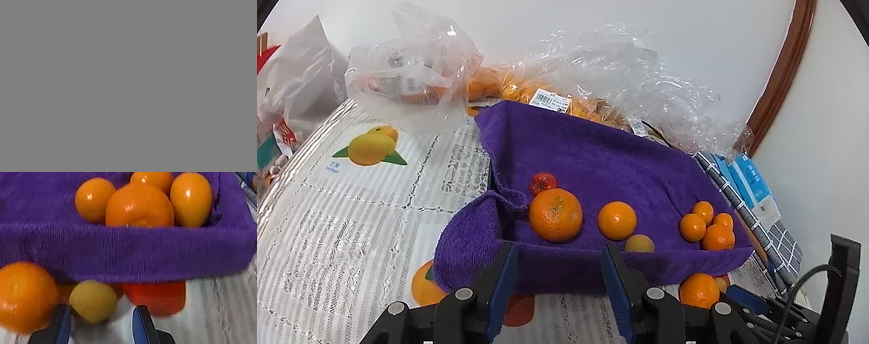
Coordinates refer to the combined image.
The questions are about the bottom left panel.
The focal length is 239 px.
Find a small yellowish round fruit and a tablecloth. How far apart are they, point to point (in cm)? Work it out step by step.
Small yellowish round fruit: at (93, 301), depth ≈ 11.6 cm
Tablecloth: at (213, 336), depth ≈ 12.1 cm
Offset in the image plane ≈ 7.3 cm
Depth offset = 12.1 − 11.6 = 0.5 cm
Total distance = √(offset in the image plane² + depth offset²) = √(7.3² + 0.5²) = 7.3 cm
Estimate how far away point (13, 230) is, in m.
0.126
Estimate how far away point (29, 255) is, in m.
0.132
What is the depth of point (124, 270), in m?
0.137
